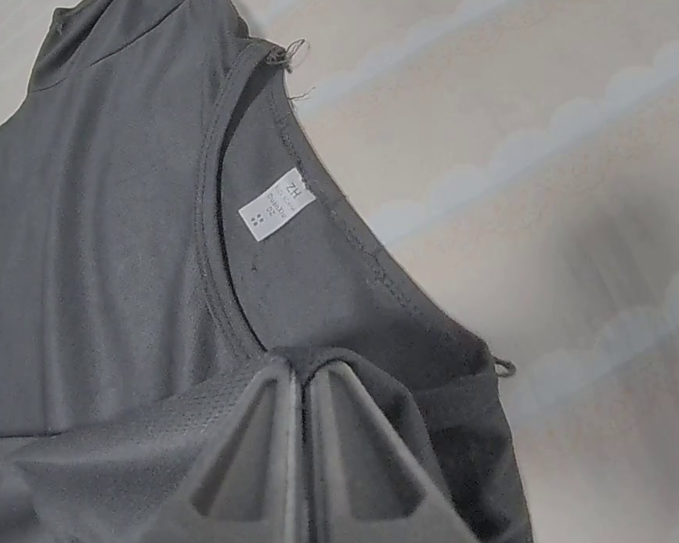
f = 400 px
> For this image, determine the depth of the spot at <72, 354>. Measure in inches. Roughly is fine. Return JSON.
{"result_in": 7}
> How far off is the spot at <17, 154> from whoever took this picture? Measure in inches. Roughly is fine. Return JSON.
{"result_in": 10}
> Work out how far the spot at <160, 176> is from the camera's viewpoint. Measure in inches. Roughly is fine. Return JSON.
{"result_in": 8}
